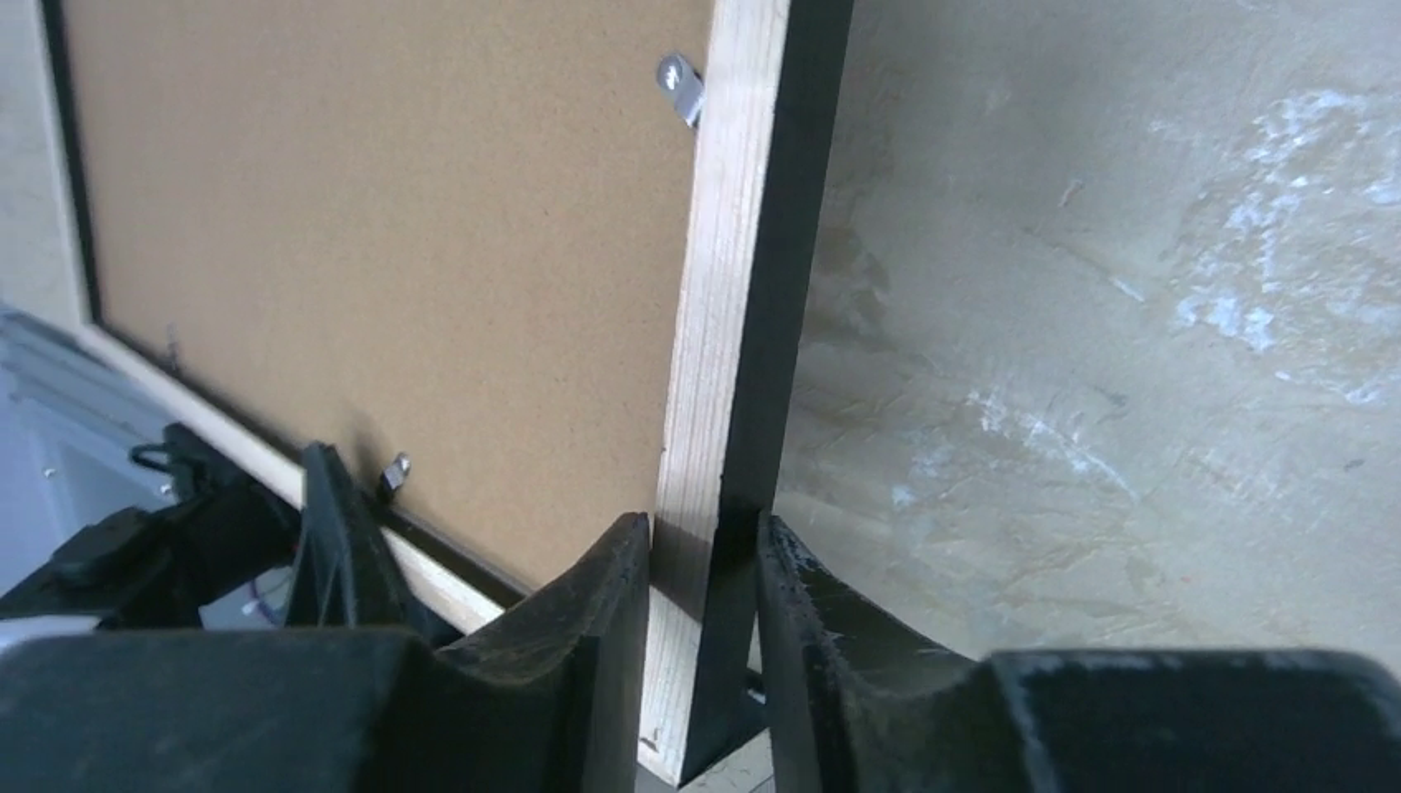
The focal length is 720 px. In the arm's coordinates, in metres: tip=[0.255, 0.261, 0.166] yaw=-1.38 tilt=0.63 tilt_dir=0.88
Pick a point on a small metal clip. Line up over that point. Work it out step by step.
Small metal clip: pixel (678, 78)
Spot straight below the gripper: (704, 533)
Gap right in the image ≈ -0.014 m
Gap up in the image ≈ 0.088 m
Image right, in the arm's axes = (cos(yaw), sin(yaw)) = (cos(-1.38), sin(-1.38)) = (0.190, -0.982)
Image up, in the arm's axes = (-sin(yaw), cos(yaw)) = (0.982, 0.190)
Move = gap right × image right + gap up × image up = -0.014 × (0.190, -0.982) + 0.088 × (0.982, 0.190) = (0.084, 0.030) m
Target = tip + move = (0.255, 0.261) + (0.084, 0.030) = (0.339, 0.291) m
Distance to move = √(0.084² + 0.030²) = 0.089 m
Lined up to begin with (within 0.02 m)? 0.089 ≥ 0.02, so no
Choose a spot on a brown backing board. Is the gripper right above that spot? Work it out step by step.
Brown backing board: pixel (392, 172)
Spot straight below the gripper: (704, 533)
Gap right in the image ≈ -0.112 m
Gap up in the image ≈ 0.068 m
Image right, in the arm's axes = (cos(yaw), sin(yaw)) = (cos(-1.38), sin(-1.38)) = (0.190, -0.982)
Image up, in the arm's axes = (-sin(yaw), cos(yaw)) = (0.982, 0.190)
Move = gap right × image right + gap up × image up = -0.112 × (0.190, -0.982) + 0.068 × (0.982, 0.190) = (0.045, 0.123) m
Target = tip + move = (0.255, 0.261) + (0.045, 0.123) = (0.300, 0.384) m
Distance to move = √(0.045² + 0.123²) = 0.131 m
Lined up (within 0.02 m)? 0.131 ≥ 0.02, so no
